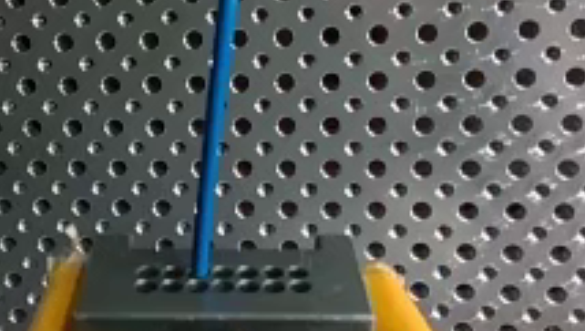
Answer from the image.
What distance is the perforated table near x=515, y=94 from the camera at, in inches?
14.2
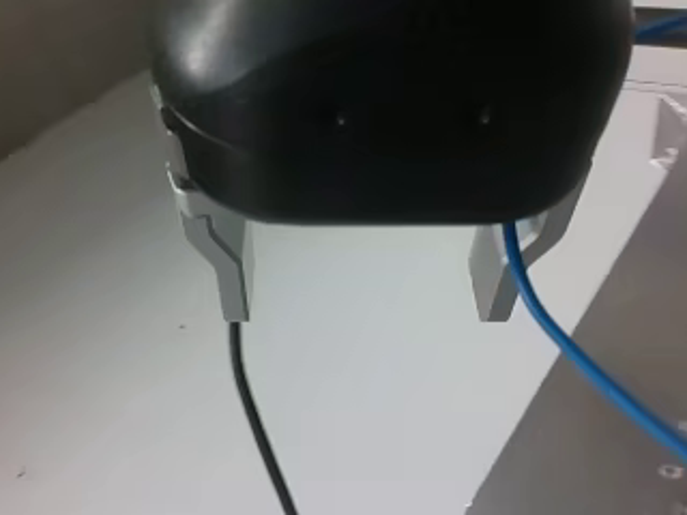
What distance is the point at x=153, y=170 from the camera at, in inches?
71.7
